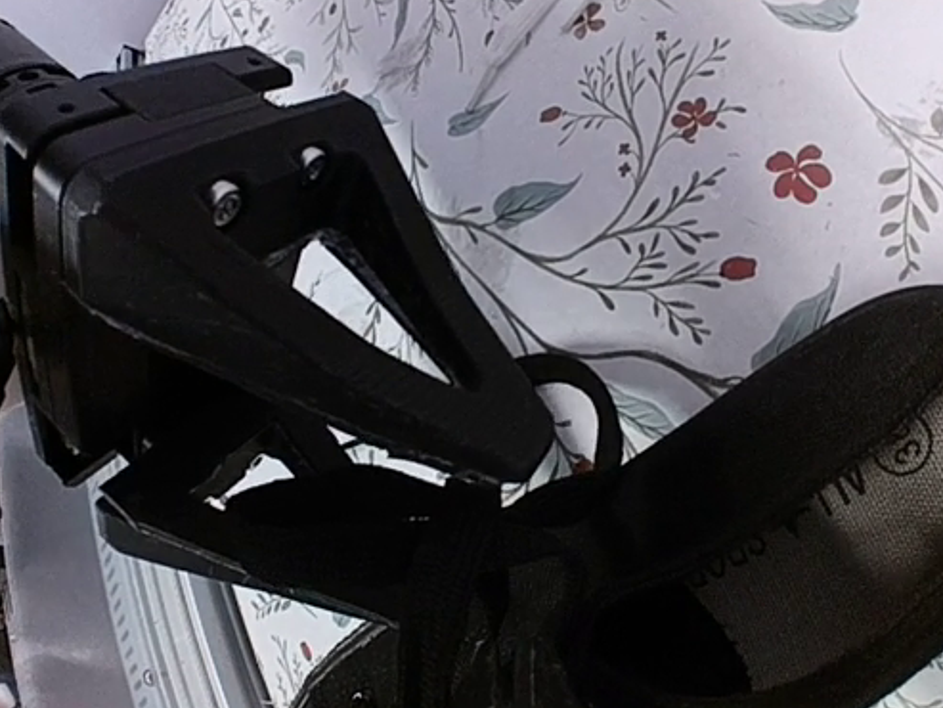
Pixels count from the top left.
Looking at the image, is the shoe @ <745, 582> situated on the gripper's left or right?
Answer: right
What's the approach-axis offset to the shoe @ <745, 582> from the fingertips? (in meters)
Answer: 0.026
